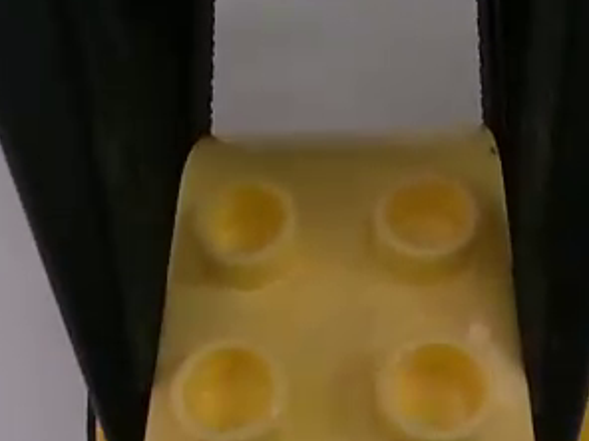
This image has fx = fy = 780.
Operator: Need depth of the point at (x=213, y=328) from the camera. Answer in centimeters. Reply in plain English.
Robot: Looking through the camera, the point at (x=213, y=328) is about 7.1 cm away.
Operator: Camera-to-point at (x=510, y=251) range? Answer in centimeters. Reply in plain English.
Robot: In this image, the depth of the point at (x=510, y=251) is roughly 7.2 cm.
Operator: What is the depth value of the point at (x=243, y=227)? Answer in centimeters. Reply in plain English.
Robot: From the lens, the point at (x=243, y=227) is about 7.6 cm away.
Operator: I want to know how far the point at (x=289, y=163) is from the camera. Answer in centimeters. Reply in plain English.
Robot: The estimated depth of the point at (x=289, y=163) from the camera is 7.6 cm.
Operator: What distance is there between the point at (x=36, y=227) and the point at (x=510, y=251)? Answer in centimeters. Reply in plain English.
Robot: In the real scene, the point at (x=36, y=227) and the point at (x=510, y=251) are separated by 4.2 cm, point to point.
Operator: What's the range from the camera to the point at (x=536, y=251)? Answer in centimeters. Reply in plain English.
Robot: From the lens, the point at (x=536, y=251) is about 6.4 cm away.
